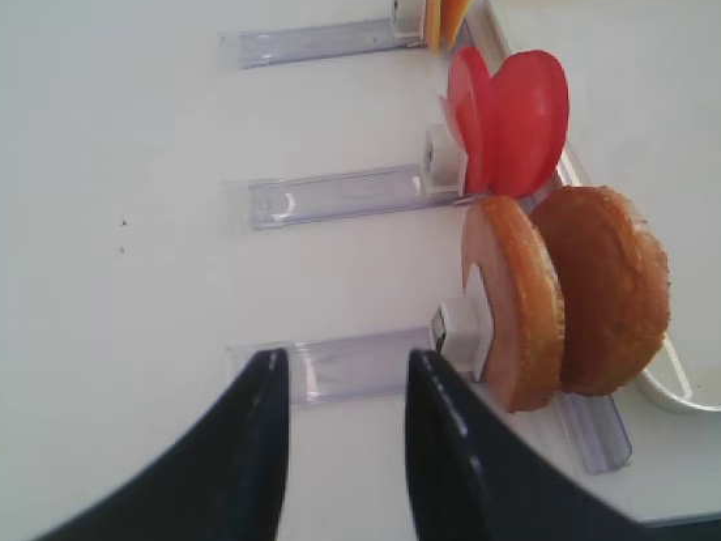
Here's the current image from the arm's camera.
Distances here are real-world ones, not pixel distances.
Any idea how far point column 640, row 328 is from point column 621, row 139?
Answer: 8.0in
Any idea how far point column 406, row 182 is from point column 81, row 38?
Answer: 11.2in
Any idea how far point column 470, row 275 is from point column 9, row 177?
Answer: 11.9in
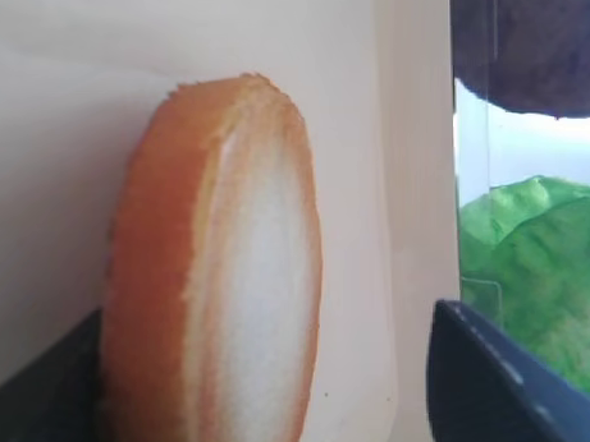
Any idea how far point column 440, row 440 is from point column 347, row 267?
Answer: 3.8in
Any idea how far point column 59, row 258 is from point column 380, row 231?
Answer: 4.8in
Any idea how far point column 373, row 434 is from point column 101, row 194?
Answer: 5.8in
